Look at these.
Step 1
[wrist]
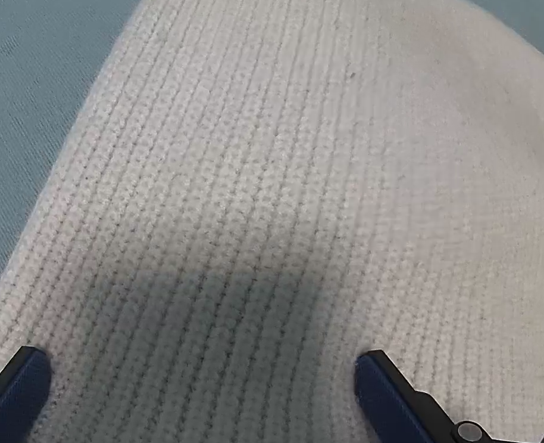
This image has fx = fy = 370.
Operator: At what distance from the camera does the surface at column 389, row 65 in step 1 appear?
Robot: About 14.1 cm
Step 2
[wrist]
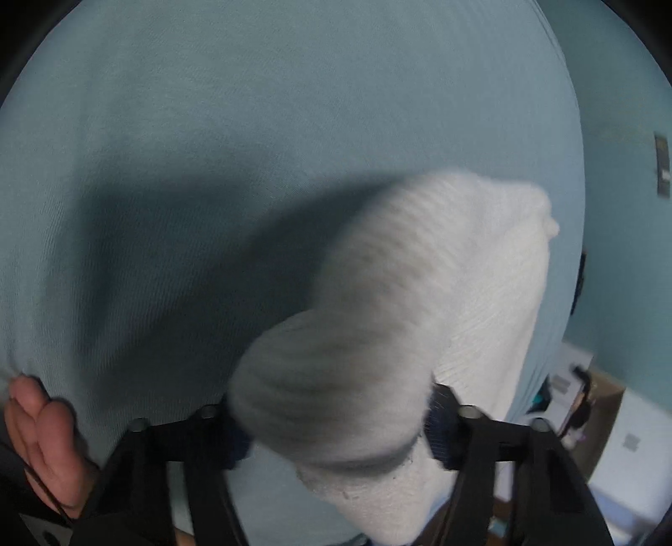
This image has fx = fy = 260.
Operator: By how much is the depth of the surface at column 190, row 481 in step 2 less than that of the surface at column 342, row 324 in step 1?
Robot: 5.8 cm
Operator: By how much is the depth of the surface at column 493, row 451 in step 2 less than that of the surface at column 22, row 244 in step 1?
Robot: 3.3 cm
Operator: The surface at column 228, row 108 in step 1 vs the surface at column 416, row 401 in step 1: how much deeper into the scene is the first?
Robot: About 3.8 cm
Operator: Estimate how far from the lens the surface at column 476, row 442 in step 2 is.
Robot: About 6.1 cm
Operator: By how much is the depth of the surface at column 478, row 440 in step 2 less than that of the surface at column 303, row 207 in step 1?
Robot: 5.0 cm
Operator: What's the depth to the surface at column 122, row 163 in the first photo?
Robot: About 10.3 cm
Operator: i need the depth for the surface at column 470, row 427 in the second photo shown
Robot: About 6.9 cm
